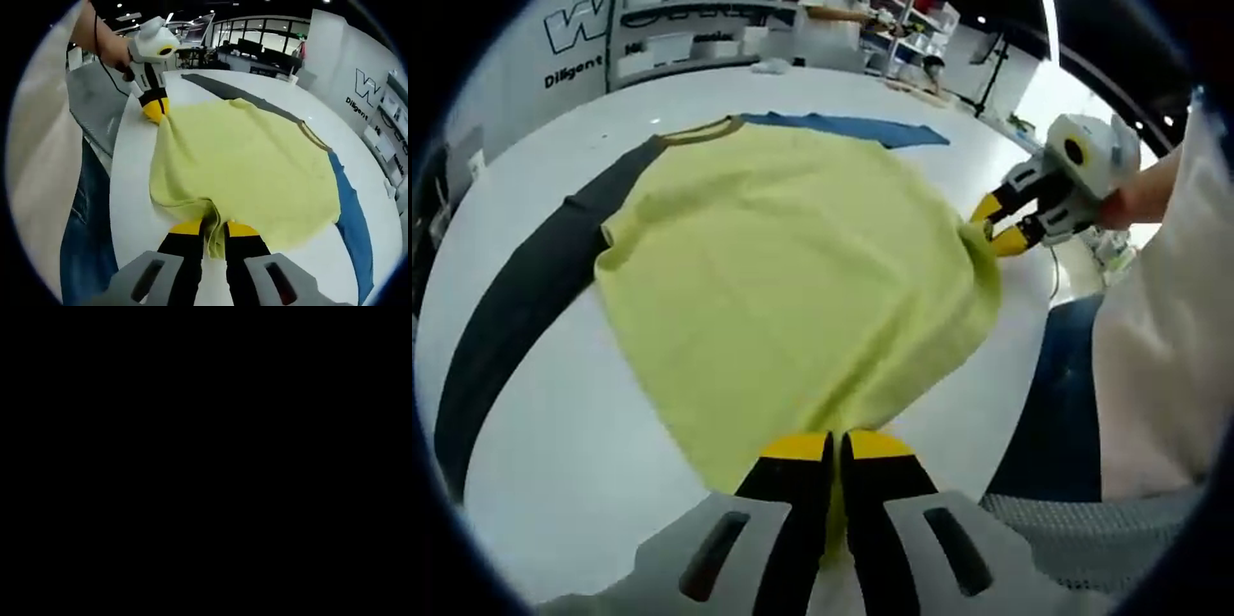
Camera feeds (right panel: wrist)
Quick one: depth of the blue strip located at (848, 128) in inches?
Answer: 14.3
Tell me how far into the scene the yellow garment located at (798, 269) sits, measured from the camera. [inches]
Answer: 6.8
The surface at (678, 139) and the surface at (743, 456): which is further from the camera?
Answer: surface at (678, 139)
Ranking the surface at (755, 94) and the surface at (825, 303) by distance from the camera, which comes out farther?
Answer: surface at (755, 94)
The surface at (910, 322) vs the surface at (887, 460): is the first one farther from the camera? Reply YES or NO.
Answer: YES
